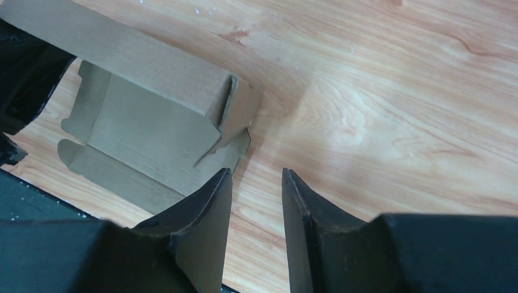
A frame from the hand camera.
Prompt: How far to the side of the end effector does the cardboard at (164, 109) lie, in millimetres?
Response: 69 millimetres left.

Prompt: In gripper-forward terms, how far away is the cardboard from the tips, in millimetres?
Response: 77 millimetres.

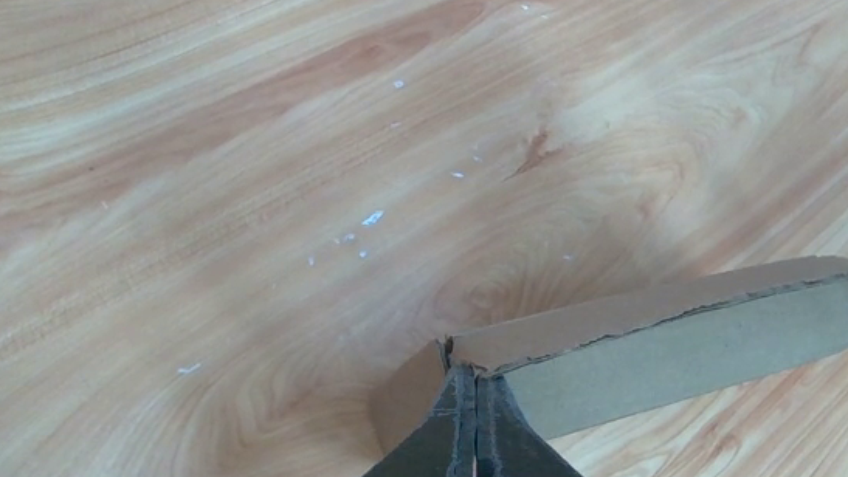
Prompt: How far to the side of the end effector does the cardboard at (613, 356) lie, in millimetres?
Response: 33 millimetres right.

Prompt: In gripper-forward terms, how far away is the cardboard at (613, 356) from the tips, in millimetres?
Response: 11 millimetres.

